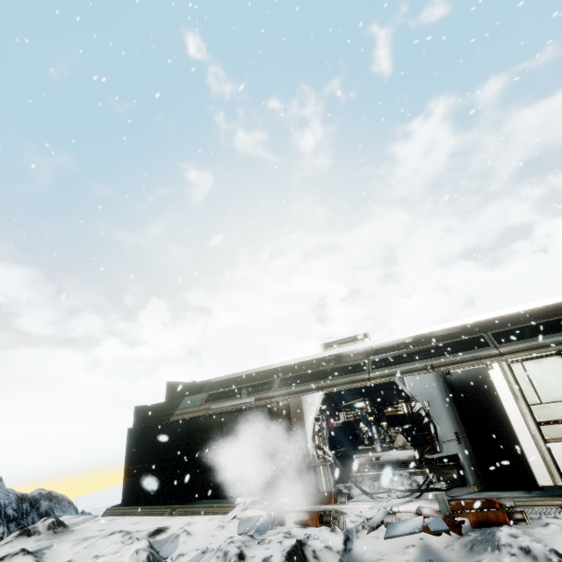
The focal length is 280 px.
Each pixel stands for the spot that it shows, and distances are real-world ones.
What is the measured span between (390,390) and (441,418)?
9030mm

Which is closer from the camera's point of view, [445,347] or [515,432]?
[515,432]

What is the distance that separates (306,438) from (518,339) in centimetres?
982

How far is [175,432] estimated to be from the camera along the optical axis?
1122 cm

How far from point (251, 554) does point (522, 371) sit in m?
7.36

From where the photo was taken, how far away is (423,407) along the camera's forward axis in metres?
7.30

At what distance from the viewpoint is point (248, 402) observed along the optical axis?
10578 mm

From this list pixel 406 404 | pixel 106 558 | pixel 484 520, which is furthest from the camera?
pixel 406 404

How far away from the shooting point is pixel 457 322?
34.9ft

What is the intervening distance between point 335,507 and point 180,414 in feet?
24.0

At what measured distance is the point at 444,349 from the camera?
40.9 feet

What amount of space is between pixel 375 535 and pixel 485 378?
4613 millimetres

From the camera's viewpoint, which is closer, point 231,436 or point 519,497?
point 519,497

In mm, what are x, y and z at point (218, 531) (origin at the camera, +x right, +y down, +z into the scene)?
(-1662, 6636, 7438)

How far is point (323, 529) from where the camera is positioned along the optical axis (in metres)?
6.29

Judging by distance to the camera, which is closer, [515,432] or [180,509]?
[515,432]

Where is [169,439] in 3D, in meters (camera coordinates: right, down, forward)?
(-4.44, 6.33, 11.23)

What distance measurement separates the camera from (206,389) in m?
14.1

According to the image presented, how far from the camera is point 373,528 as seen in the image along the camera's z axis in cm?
606

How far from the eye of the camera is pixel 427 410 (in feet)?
23.7

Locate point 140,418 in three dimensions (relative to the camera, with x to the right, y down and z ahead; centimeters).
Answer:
(-652, 640, 1308)

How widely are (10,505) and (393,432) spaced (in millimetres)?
16630

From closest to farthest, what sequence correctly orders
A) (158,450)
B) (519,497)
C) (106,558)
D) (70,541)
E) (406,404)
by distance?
(519,497)
(106,558)
(70,541)
(158,450)
(406,404)
